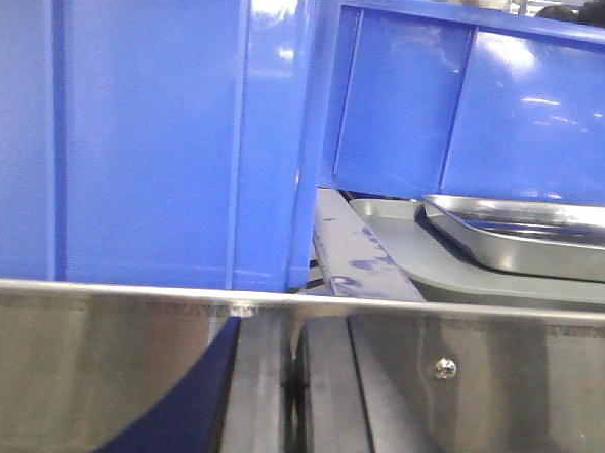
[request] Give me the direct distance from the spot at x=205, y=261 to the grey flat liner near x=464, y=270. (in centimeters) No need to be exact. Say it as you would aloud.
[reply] twenty-six centimetres
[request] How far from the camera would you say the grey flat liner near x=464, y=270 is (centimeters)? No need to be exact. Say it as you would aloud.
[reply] forty-two centimetres
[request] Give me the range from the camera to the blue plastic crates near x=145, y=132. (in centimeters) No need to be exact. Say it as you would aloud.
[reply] twenty centimetres
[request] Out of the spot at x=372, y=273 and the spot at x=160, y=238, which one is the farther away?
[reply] the spot at x=372, y=273
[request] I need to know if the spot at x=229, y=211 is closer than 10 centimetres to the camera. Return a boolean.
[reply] false
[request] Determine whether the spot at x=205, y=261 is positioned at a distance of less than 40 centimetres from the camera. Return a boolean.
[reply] true
